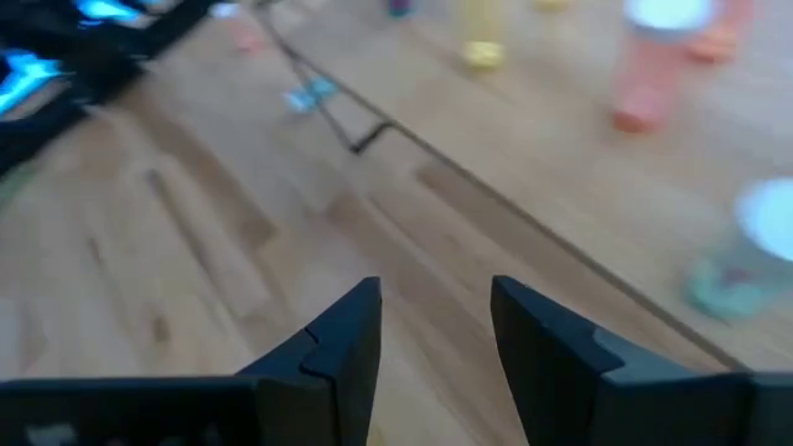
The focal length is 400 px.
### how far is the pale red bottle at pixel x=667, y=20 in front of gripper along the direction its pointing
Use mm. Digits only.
67

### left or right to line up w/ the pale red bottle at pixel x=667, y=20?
right

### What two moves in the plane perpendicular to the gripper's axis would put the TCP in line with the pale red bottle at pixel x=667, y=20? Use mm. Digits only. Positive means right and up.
(85, 74)

